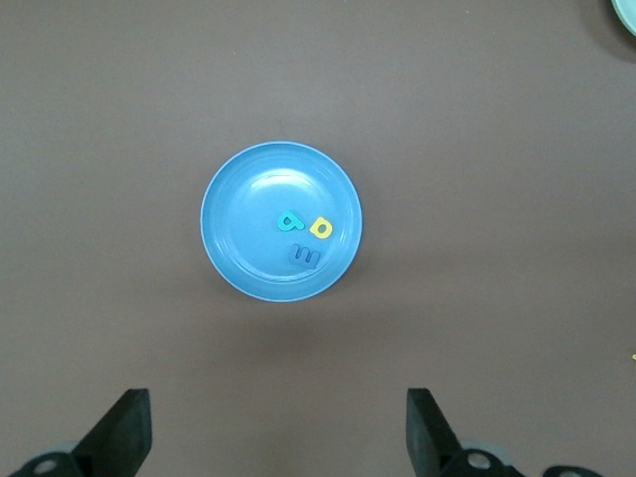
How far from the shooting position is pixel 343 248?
0.547 metres

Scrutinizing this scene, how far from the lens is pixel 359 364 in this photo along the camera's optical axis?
58.6 centimetres

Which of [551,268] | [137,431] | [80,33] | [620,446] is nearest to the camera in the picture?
[137,431]

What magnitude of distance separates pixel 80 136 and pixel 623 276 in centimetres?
72.3

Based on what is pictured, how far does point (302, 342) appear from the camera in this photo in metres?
0.580

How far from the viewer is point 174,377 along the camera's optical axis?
0.583 metres

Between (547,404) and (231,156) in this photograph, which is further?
(547,404)

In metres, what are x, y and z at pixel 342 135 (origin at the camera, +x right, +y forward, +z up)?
(0.030, 0.541, 0.129)

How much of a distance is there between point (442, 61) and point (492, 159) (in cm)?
13.7

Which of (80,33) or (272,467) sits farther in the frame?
(272,467)

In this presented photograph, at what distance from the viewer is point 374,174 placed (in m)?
0.549

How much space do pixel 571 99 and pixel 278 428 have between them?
22.50 inches

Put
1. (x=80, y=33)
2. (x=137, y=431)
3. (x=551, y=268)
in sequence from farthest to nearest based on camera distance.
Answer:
(x=551, y=268)
(x=80, y=33)
(x=137, y=431)

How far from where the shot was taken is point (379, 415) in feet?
1.960

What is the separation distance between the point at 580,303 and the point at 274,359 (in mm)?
413

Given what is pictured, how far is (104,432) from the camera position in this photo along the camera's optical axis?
0.390 ft

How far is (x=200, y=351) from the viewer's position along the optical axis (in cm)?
57.8

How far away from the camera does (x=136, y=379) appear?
0.583 metres

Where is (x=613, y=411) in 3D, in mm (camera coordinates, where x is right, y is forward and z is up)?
(405, 605, -237)

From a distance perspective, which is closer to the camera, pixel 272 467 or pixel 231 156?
pixel 231 156

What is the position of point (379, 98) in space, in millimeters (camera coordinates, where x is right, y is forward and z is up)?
(76, 535, 173)

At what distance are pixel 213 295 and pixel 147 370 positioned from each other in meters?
0.140
